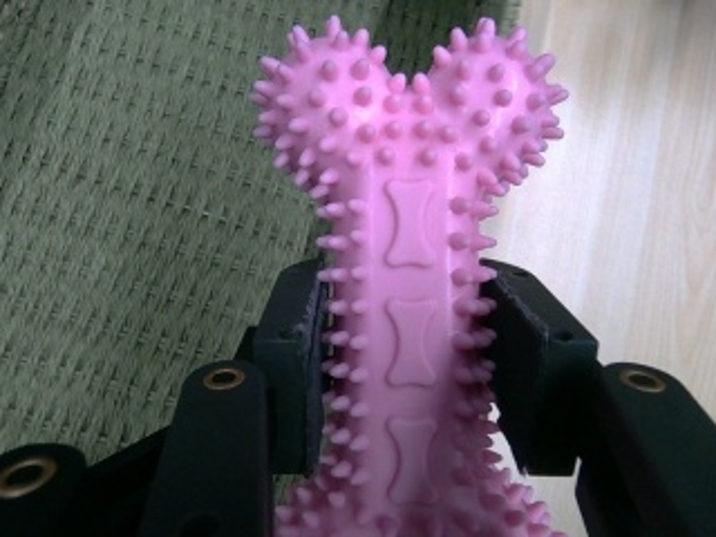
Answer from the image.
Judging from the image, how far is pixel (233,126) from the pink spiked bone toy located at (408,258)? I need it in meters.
0.237
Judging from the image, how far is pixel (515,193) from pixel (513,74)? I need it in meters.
0.230
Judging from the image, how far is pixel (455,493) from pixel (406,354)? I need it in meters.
0.022
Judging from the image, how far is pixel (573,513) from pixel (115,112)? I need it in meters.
0.346
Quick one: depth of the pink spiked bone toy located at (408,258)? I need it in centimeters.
7.2
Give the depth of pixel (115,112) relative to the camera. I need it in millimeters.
280
